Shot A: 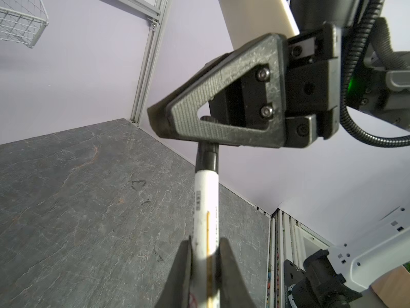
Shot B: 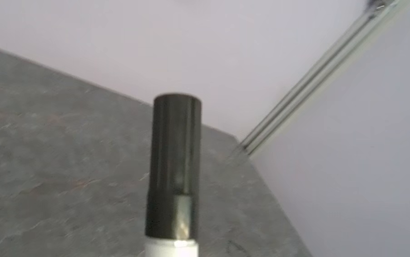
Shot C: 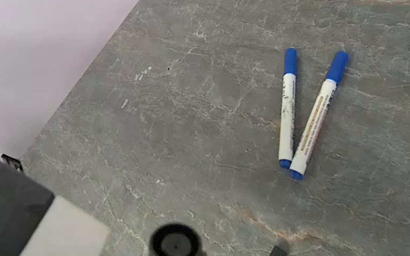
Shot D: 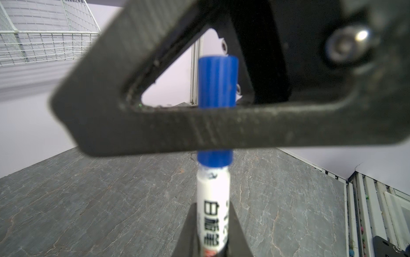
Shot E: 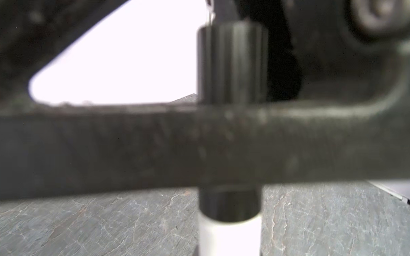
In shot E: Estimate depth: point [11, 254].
34.9 cm
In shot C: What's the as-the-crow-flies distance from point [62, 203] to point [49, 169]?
55.9 cm
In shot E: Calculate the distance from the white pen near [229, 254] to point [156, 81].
67.0 cm
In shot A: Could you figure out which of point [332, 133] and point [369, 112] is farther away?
point [369, 112]
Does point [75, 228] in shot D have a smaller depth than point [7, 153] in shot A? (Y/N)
Y
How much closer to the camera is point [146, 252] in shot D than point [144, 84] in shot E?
38.1 cm
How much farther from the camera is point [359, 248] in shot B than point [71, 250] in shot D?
34.0 cm
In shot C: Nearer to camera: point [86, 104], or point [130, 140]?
point [130, 140]
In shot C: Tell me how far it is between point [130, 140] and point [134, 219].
11.5 cm
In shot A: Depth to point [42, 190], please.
36.4 cm
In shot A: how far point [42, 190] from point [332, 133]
50.7 cm
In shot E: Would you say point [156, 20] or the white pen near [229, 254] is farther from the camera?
point [156, 20]
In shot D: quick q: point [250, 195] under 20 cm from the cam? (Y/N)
N
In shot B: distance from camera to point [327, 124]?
71.8 cm
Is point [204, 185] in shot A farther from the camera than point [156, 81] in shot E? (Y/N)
N
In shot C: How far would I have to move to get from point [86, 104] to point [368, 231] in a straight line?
48.5 cm
